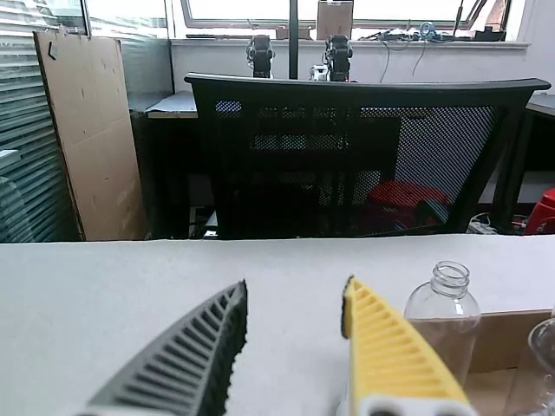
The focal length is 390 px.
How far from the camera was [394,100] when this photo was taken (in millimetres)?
482

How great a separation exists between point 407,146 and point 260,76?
641 millimetres

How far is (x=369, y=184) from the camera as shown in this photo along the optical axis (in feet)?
2.020

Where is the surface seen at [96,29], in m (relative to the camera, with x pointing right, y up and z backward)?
(-0.533, 0.523, -1.143)

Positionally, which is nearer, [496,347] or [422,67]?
[496,347]

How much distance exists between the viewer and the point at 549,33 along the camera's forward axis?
6.337 ft

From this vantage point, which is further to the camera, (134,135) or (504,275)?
(134,135)

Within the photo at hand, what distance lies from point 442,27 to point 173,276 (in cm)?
221.5

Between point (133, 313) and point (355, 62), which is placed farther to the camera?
point (355, 62)

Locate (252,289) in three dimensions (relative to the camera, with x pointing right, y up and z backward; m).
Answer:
(-0.027, -0.081, -0.391)

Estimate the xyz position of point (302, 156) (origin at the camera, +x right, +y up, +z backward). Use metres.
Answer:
(0.034, 0.077, -0.580)

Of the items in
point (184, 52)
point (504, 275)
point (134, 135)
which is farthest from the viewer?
point (184, 52)

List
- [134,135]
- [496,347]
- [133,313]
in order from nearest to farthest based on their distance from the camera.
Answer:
[496,347], [133,313], [134,135]

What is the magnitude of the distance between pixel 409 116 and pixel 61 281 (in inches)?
18.10

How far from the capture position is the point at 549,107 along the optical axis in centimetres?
170.7

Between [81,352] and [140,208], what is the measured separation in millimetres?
1126

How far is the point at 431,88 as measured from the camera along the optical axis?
0.470 meters

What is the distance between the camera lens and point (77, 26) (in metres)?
1.076

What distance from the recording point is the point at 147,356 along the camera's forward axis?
0.088m

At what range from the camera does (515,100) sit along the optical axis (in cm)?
50.4

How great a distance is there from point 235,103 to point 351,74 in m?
1.603

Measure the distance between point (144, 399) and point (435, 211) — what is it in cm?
65.9

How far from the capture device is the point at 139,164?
54.76 inches
